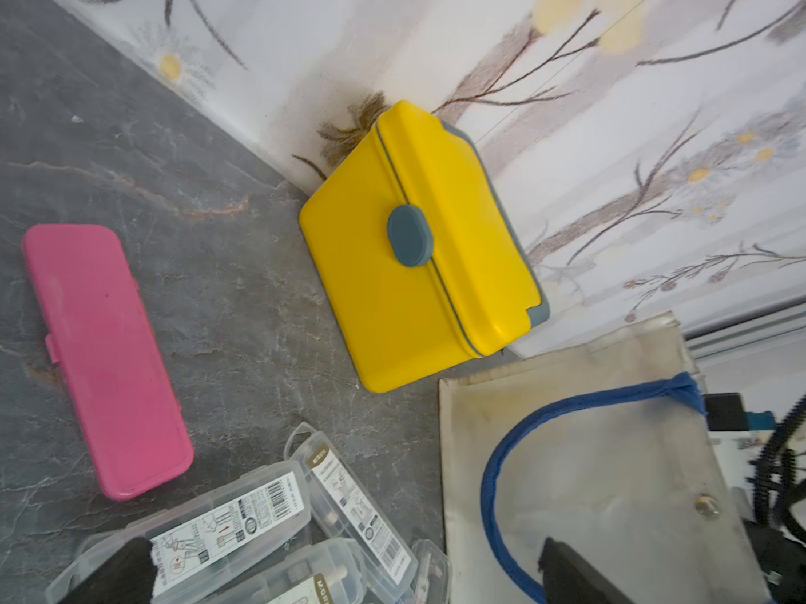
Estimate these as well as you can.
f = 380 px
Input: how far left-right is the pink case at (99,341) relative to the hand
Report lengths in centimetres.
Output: left 14.2
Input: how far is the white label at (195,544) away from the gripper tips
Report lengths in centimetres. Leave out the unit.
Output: 13.3
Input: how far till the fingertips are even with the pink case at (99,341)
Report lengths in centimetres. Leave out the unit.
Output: 13.3
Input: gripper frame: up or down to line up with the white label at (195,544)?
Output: down
